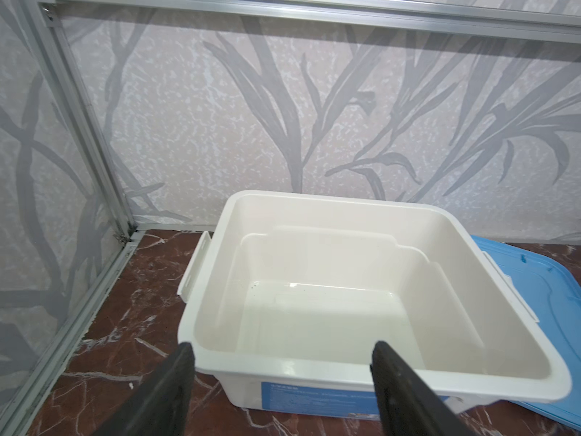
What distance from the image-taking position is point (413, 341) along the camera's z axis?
0.390 metres

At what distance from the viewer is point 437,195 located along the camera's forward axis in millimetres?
569

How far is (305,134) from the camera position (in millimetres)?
474

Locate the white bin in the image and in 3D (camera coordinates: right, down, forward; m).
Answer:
(312, 371), at (0.017, 0.110, 0.188)

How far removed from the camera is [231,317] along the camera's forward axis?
1.052 feet

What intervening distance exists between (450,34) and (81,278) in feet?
2.477

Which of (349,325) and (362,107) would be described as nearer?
(349,325)

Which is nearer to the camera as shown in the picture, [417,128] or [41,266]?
[41,266]

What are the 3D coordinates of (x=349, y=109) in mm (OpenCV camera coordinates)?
(108, -186, 452)

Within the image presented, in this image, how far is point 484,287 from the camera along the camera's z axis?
0.281 metres

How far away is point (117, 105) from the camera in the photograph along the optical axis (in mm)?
422

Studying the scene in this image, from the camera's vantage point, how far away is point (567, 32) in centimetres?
37.1

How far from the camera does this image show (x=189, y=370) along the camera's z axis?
9.0 centimetres

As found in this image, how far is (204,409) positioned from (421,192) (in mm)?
554

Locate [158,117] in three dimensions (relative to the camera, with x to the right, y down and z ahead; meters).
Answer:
(-0.241, -0.172, 0.438)

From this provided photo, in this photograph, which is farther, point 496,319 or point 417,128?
point 417,128

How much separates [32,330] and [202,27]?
1.650ft

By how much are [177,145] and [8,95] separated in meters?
0.223
